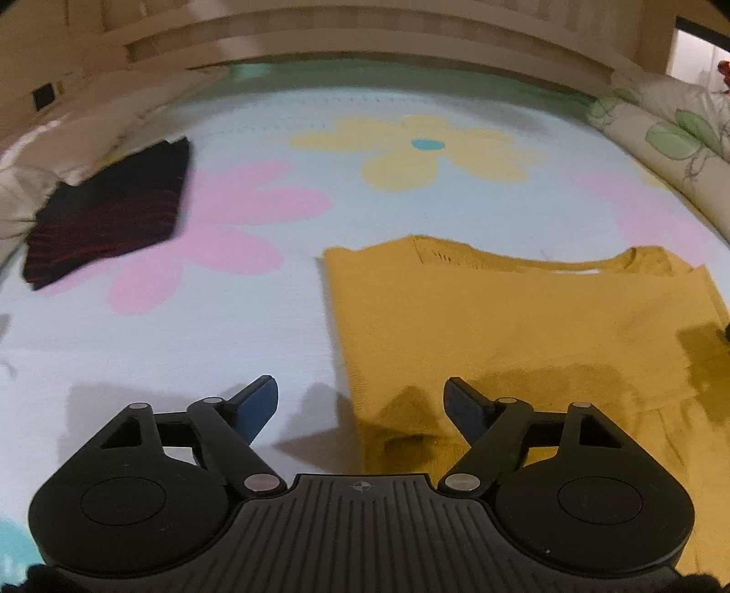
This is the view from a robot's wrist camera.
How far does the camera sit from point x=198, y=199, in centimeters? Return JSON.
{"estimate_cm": 29}

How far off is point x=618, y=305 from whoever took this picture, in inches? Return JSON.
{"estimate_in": 8}

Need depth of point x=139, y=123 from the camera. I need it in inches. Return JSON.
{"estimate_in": 18}

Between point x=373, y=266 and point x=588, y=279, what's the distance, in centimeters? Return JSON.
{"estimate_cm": 17}

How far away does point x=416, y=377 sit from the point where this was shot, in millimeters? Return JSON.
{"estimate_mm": 166}

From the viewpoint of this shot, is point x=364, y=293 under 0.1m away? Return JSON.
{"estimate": false}

